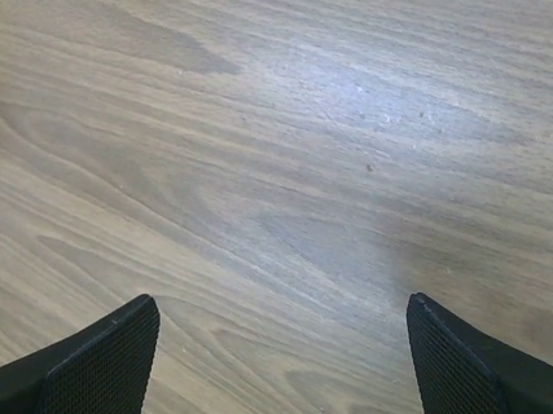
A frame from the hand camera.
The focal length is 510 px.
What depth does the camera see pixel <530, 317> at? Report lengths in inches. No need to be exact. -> 7
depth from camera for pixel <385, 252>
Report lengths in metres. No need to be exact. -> 0.22
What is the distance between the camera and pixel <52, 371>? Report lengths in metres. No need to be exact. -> 0.09
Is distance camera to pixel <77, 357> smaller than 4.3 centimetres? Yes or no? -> no
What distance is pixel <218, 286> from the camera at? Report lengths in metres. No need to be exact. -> 0.26
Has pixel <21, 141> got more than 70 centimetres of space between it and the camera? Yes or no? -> no
